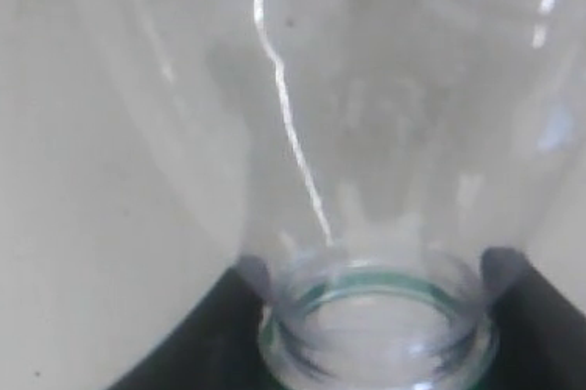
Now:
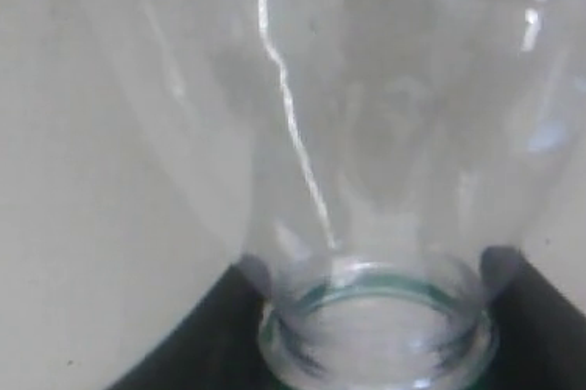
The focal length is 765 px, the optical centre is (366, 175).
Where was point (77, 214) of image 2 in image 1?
[49, 219]
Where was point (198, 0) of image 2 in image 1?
out of view
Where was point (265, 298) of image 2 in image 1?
on the gripper
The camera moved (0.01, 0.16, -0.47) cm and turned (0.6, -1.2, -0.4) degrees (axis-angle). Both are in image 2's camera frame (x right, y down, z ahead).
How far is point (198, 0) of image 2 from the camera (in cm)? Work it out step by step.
In image 1: out of view, so can't triangulate
Depth ≈ 12.9 cm
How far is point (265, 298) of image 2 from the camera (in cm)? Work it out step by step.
In image 1: it moves with the camera, so can't triangulate
Depth ≈ 11.3 cm
